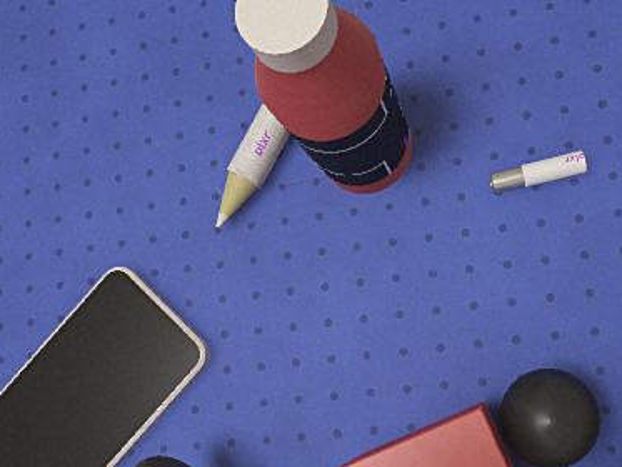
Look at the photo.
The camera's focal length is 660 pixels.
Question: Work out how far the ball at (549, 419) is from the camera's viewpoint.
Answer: 24.6 cm

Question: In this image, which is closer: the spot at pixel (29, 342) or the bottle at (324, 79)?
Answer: the bottle at (324, 79)

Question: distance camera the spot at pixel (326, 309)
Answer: 32.6 cm

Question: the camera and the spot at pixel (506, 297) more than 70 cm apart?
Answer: no

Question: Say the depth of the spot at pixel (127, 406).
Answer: 33.6 cm

